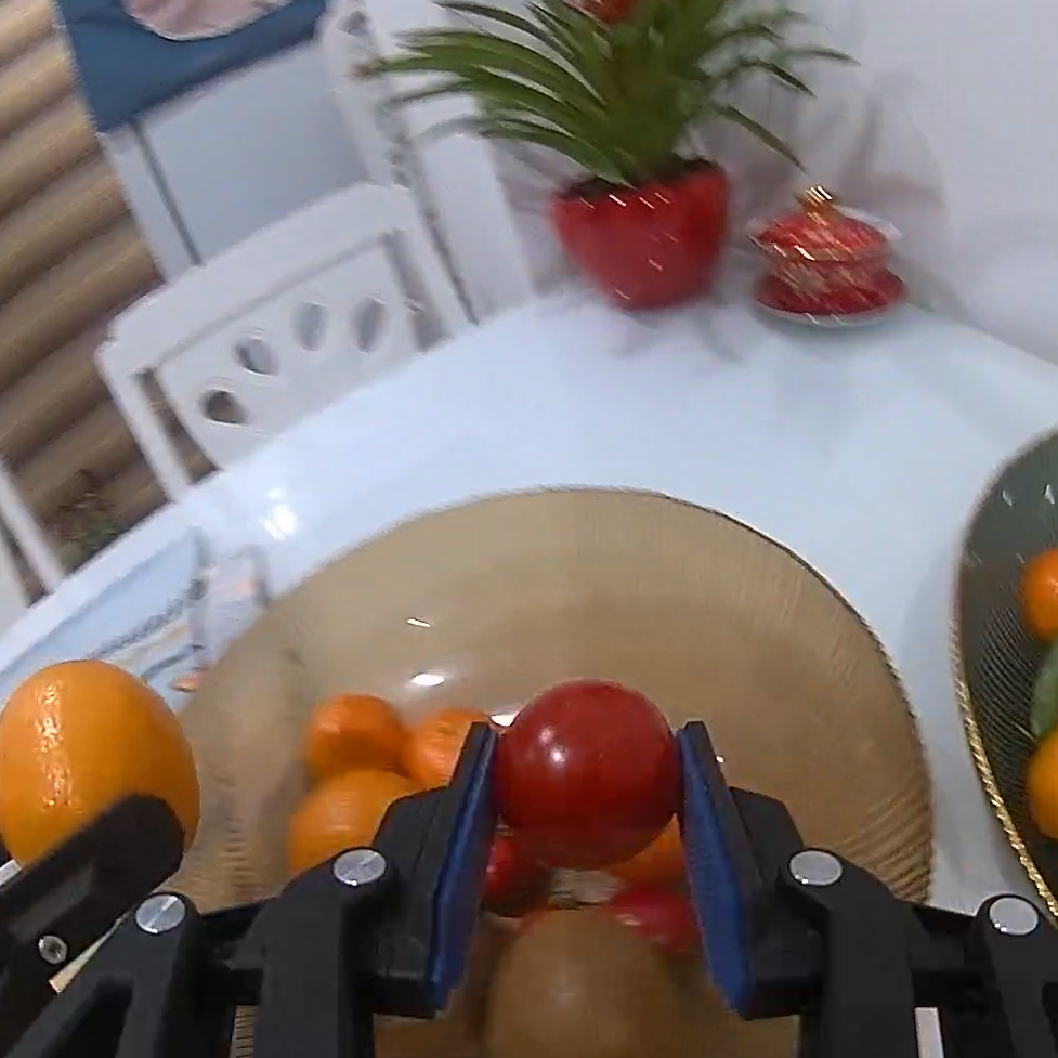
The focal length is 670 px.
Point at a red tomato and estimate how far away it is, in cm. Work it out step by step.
Location: (585, 769)
Edges: (494, 774), (679, 774)
Apparent size = 679 - 494 = 185 px
Actual size ~ 3.1 cm
Distance from the camera = focal length * actual size / apparent size = 670 * 3.1 / 185 = 11.2 cm
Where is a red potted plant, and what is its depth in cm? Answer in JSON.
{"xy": [610, 75], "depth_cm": 38.1}
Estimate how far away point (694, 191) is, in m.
0.453
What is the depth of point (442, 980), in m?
0.066
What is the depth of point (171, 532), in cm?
49.7
